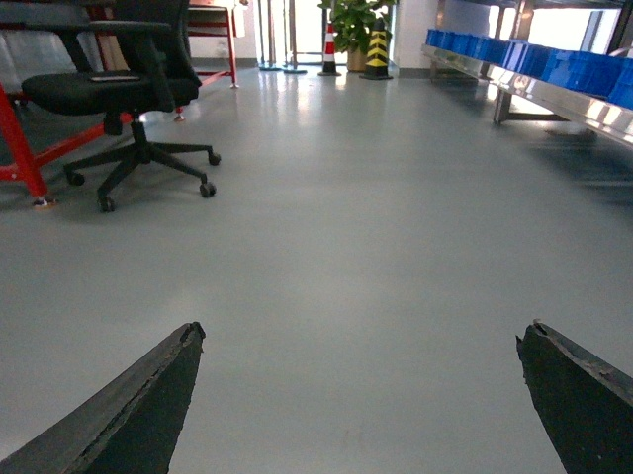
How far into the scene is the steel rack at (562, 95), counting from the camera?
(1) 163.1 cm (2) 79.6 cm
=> (1)
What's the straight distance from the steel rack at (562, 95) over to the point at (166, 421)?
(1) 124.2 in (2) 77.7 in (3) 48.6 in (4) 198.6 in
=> (2)
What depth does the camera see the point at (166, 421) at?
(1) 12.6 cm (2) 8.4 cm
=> (2)
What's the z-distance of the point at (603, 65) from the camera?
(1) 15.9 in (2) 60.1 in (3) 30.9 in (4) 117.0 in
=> (2)
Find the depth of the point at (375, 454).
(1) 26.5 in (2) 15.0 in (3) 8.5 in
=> (1)
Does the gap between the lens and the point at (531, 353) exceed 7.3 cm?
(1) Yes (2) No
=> (1)
